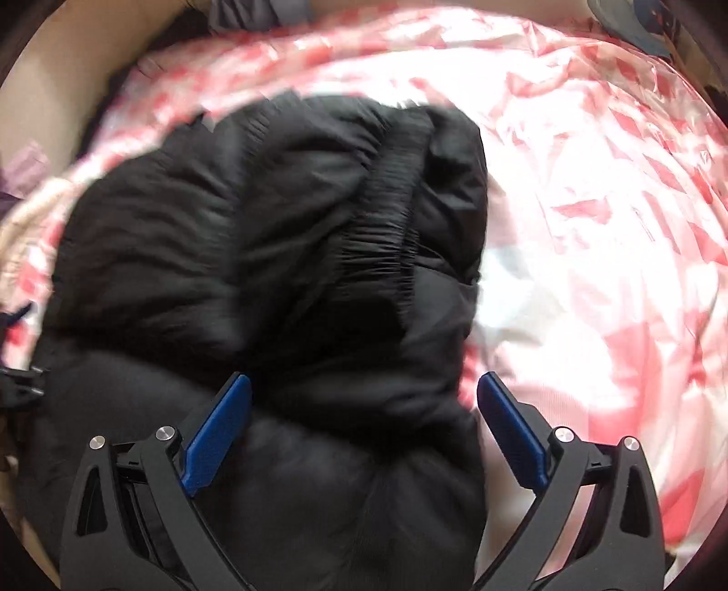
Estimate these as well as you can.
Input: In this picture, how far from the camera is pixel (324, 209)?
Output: 4.4 inches
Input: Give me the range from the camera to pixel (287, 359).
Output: 4.6 inches
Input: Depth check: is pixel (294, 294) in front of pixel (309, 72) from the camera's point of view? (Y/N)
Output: Y
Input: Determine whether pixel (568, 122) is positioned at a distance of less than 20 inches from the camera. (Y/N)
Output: Y
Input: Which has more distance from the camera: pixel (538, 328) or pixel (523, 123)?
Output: pixel (523, 123)
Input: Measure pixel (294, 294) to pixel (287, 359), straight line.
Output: 1.2 inches
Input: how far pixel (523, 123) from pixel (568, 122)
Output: 2.1 inches
